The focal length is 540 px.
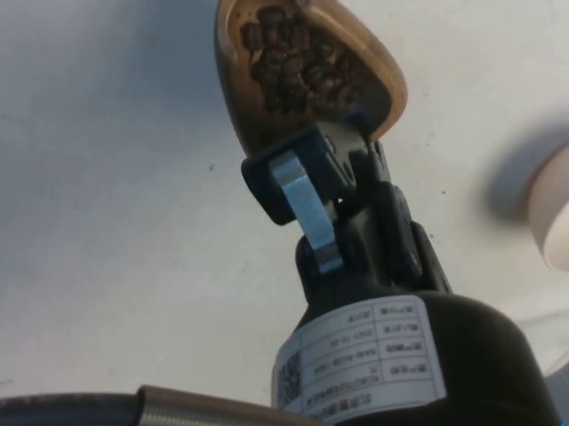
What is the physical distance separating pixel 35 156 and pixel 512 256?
0.380m

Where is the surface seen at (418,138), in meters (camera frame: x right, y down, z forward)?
(0.087, -0.055, 0.357)

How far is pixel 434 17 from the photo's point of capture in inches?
11.84

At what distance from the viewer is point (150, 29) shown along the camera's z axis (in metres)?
0.269

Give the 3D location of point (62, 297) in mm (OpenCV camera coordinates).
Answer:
(-154, 52, 376)

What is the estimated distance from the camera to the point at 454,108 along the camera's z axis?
34.7cm

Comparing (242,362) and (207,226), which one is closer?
(207,226)

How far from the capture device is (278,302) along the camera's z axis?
1.434ft

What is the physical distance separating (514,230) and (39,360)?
0.389m

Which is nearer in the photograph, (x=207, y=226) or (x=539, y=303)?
(x=207, y=226)

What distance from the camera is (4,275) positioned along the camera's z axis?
1.151 ft

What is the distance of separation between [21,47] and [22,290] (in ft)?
0.566

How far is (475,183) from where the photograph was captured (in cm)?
39.8

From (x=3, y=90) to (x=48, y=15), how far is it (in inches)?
1.84

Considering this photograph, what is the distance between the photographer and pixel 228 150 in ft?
1.074

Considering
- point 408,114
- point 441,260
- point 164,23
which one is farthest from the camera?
point 441,260

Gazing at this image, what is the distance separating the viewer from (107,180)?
1.054 ft

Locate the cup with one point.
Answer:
[302,66]
